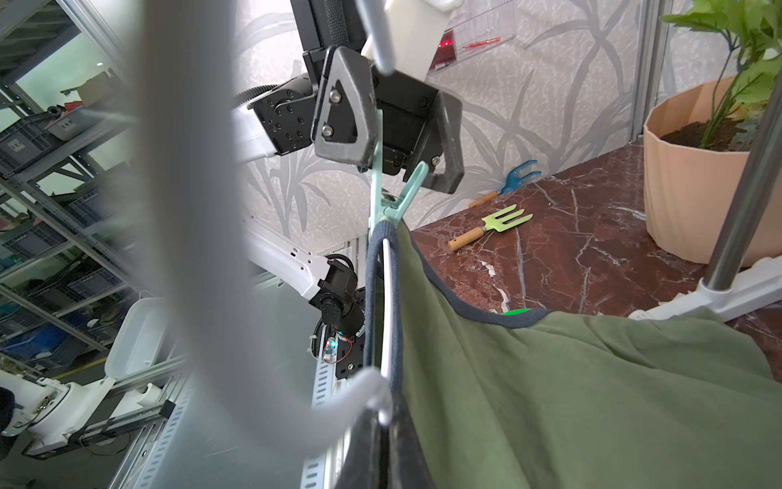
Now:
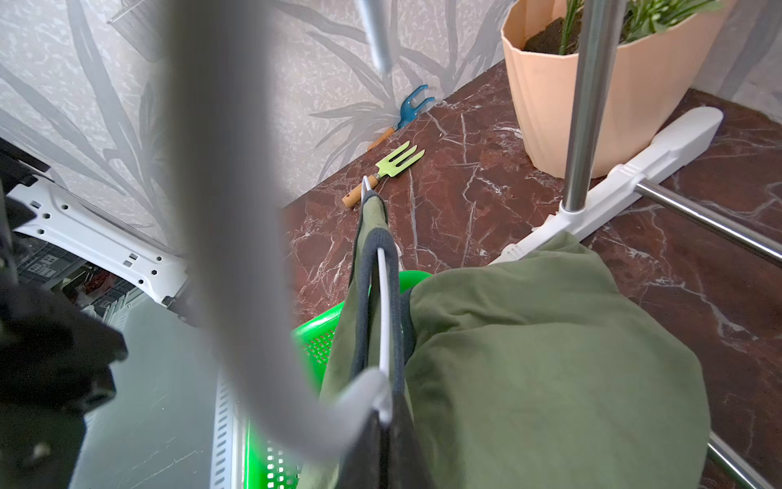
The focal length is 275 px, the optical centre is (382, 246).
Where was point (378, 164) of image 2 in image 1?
[484, 219]
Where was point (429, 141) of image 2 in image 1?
[537, 208]
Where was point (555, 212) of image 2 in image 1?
[686, 291]
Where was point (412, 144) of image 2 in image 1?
[519, 208]
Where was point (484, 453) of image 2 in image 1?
[654, 476]
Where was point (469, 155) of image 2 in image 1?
[581, 226]
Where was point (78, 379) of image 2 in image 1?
moved
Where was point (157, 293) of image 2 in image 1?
[308, 281]
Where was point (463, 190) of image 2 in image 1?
[576, 256]
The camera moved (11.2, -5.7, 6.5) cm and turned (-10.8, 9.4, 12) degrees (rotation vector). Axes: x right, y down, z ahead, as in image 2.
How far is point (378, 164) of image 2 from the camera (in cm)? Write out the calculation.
Match in image 1: (484, 219)
Lens distortion: small
With the camera's turn undone = (484, 219) rotated by (10.8, -9.4, -12) degrees = (426, 151)
Parallax in x = 426 - 378 = 48 px
Pixels from centre = 426 - 382 = 44 px
Depth = (focal length · move right - pixels from centre · move ahead) / parallax = (275 · 11.2 - 44 · 6.5) / 48 = (3080 - 286) / 48 = 2794 / 48 = 58.2 cm
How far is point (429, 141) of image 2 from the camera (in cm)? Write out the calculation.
Match in image 1: (537, 208)
Lens distortion: small
With the camera's turn undone = (537, 208) rotated by (10.8, -9.4, -12) degrees = (473, 131)
Parallax in x = 473 - 429 = 44 px
Pixels from centre = 473 - 382 = 91 px
Depth = (focal length · move right - pixels from centre · move ahead) / parallax = (275 · 11.2 - 91 · 6.5) / 44 = (3080 - 591.5) / 44 = 2488.5 / 44 = 56.6 cm
